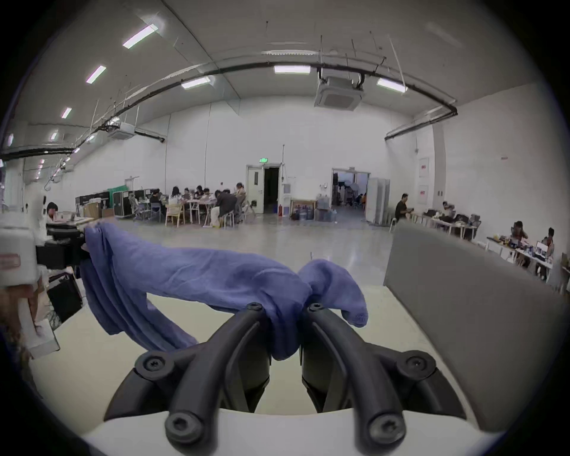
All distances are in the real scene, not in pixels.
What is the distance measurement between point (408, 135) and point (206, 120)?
9523 mm

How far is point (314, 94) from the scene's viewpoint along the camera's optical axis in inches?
220.92

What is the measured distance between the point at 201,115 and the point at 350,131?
6.770 metres

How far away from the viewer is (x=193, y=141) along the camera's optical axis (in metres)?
6.399

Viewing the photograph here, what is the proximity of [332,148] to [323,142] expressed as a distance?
0.482m

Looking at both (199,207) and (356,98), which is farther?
(199,207)

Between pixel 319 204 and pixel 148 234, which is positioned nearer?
pixel 148 234

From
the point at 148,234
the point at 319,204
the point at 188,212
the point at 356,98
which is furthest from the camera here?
the point at 319,204

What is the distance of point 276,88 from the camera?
5.214 metres

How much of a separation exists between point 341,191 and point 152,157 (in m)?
9.736

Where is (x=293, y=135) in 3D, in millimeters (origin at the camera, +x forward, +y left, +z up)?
(6291, -345, 3812)

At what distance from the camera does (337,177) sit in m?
7.174

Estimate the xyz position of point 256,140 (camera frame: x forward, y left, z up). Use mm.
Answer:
(6394, 1175, 3655)

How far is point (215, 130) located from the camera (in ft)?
20.636

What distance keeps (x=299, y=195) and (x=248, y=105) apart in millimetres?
4621

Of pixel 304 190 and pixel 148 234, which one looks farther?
pixel 304 190

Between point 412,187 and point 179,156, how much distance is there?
36.598 ft

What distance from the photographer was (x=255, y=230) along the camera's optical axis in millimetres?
4602

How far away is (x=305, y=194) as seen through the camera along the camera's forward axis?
682.6 centimetres

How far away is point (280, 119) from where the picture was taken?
20.092ft

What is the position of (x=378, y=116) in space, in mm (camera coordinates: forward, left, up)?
(5757, -4203, 5040)

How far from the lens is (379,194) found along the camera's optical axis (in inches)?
221.98

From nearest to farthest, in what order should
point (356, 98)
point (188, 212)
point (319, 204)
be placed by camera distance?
point (356, 98) < point (188, 212) < point (319, 204)
